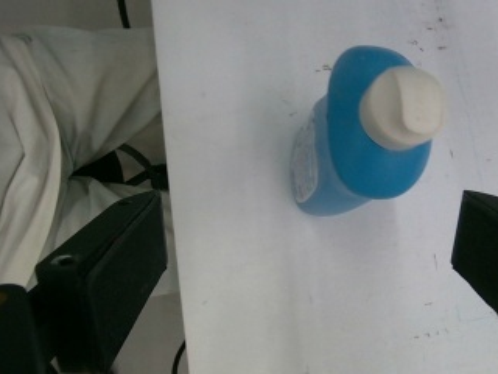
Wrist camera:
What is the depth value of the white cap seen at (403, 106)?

About 4.9 inches

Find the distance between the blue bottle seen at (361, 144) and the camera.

About 5.9 inches

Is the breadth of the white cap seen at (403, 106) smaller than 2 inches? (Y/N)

Y

